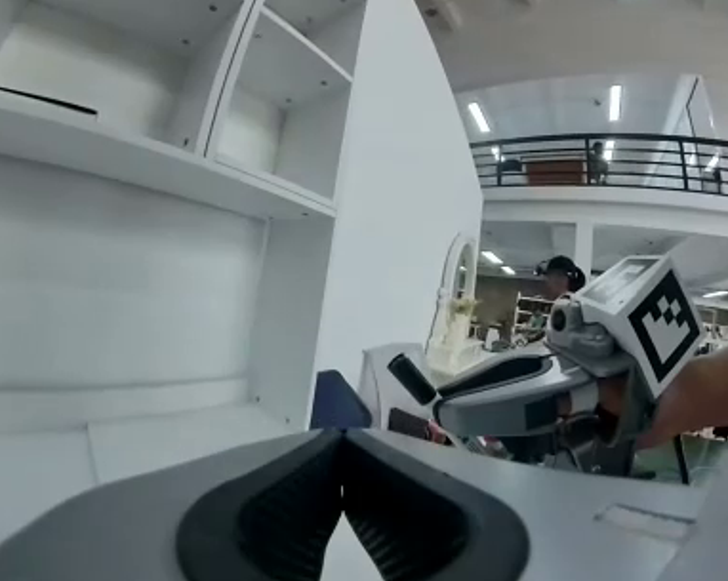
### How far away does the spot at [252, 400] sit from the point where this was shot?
Depth: 27.9 in.

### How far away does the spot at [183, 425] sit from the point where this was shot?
Depth: 20.2 in.

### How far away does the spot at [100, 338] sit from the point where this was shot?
Depth: 17.2 in.

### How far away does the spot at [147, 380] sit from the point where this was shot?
Depth: 20.4 in.

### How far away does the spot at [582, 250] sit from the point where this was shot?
Depth: 138.9 in.

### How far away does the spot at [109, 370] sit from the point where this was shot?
Depth: 17.8 in.

